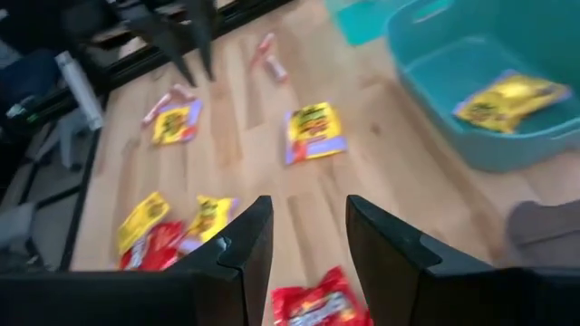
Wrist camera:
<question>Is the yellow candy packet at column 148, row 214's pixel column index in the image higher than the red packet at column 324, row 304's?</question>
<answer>no</answer>
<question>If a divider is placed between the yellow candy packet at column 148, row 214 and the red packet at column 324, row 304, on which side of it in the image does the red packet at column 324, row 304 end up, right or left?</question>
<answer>right</answer>
